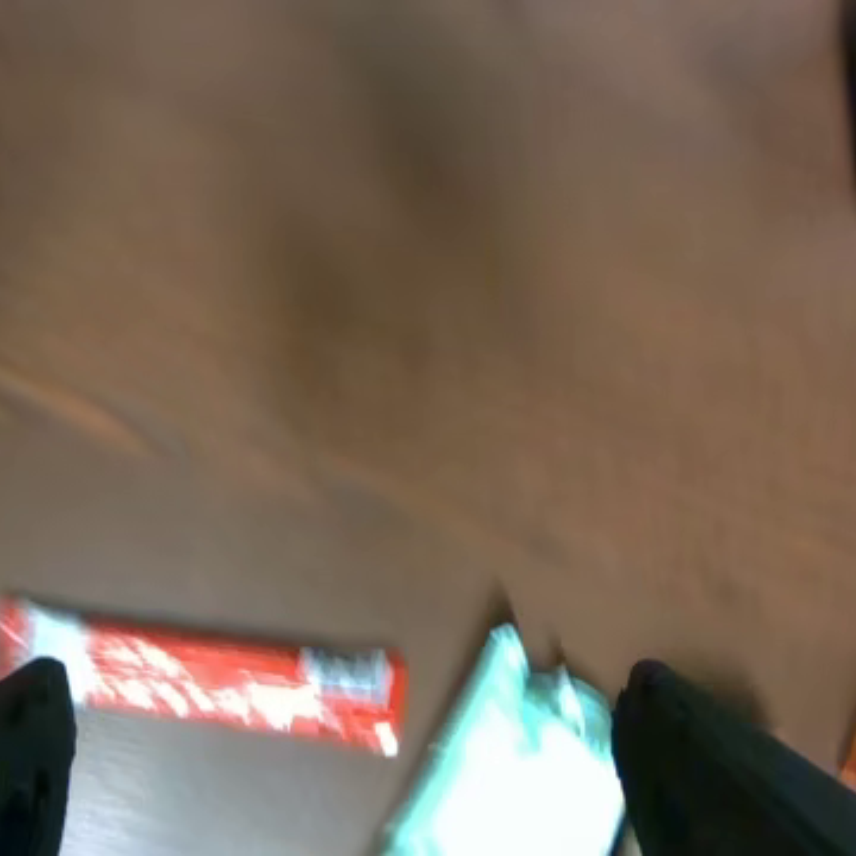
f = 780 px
- right shift needed to reach the long red packet at (298, 690)? Answer yes or no.
- No
- Moving forward 100mm along where it's aimed, does the hand stay short of the pale green packet at (514, 795)? Answer yes or no.
- Yes
- With respect to the gripper, is the pale green packet at (514, 795) located on the left or on the right?
- Right
- From the fingertips, how far forward (along the gripper axis) is the long red packet at (298, 690)?
- 158mm
